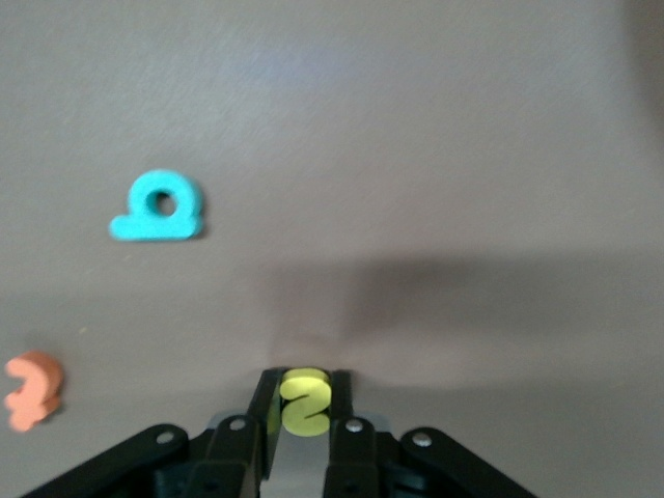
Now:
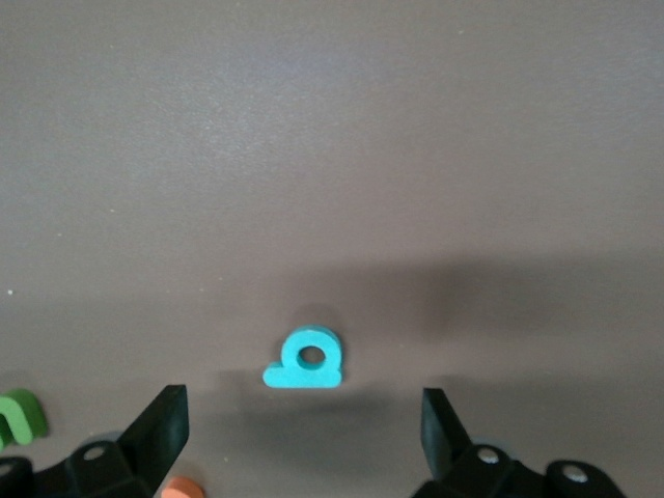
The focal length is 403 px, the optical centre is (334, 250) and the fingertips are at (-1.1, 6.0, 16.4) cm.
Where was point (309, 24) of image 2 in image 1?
out of view
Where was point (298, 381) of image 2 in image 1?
[147, 230]
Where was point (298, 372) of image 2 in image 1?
[147, 220]
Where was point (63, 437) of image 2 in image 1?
out of view
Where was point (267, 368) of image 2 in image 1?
[114, 218]
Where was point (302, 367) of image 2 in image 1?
[152, 214]
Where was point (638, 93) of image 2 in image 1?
out of view
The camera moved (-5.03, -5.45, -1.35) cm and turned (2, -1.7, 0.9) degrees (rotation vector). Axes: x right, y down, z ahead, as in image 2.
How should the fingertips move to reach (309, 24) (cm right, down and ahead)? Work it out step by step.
Match in image 1: out of view, so can't triangulate
Estimated depth ≈ 15.6 cm
Right of the camera ≈ -1.0 cm
Down from the camera ≈ -8.9 cm
From the fingertips = (right, down, depth) − fingertips = (-1.0, -8.9, 15.6) − (-1.1, 6.0, 16.4) = (0.1, -14.9, -0.8) cm
Between the fingers? no
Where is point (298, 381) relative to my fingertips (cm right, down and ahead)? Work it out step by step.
Match in image 1: (147, 230)
Lens distortion: small
Without the rotation = (147, 230) rotated by (-2, 1.7, -0.9) degrees = (161, 247)
Disparity in x = 161 − 298 = -137 px
Pixels from centre = 161 − 334 = -173 px
Depth = (focal length × move right − pixels from centre × move ahead) ÷ disparity = (403 × (-5.03) − (-173) × (-1.35)) ÷ (-137) = (-2027.09 − 233.55) ÷ (-137) = -2260.64 ÷ (-137) = 16.5 cm
Right of the camera = (x − centre x) × depth ÷ focal length = (298 − 334) × 16.5 ÷ 403 = -1.5 cm
Down from the camera = (y − centre y) × depth ÷ focal length = (381 − 250) × 16.5 ÷ 403 = 5.4 cm
From the fingertips = (right, down, depth) − fingertips = (-1.5, 5.4, 16.5) − (-1.1, 6.0, 16.4) = (-0.4, -0.6, 0.1) cm
Between the fingers? yes
